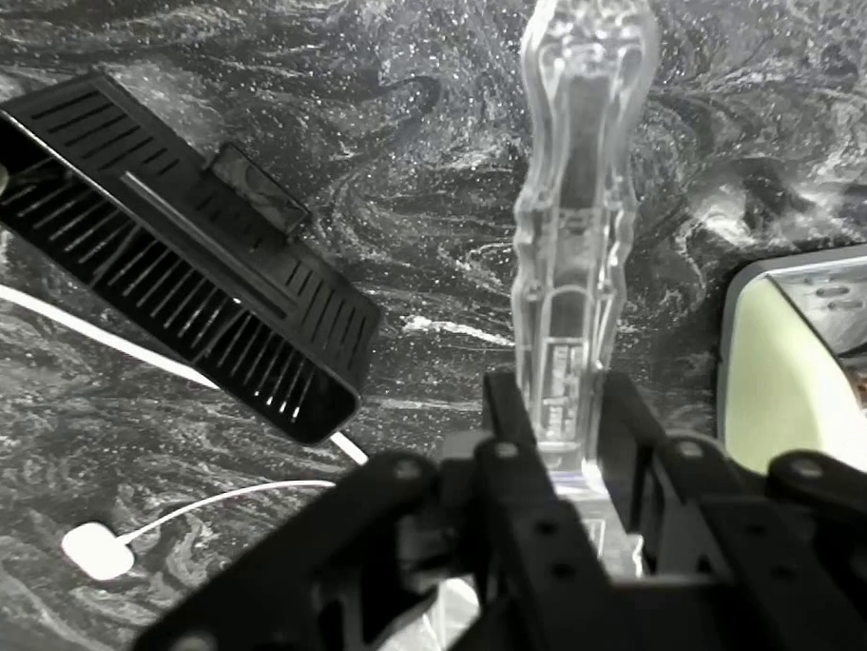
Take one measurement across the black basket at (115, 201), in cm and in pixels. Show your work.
Real size: about 11.2 cm
Edge pixels: (125, 314), (224, 182)
Size in pixels = sqrt((224 - 125)^2 + (314 - 182)^2) = 165 px
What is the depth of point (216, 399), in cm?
58.5
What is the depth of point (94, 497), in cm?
65.4
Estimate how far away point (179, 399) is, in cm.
58.9
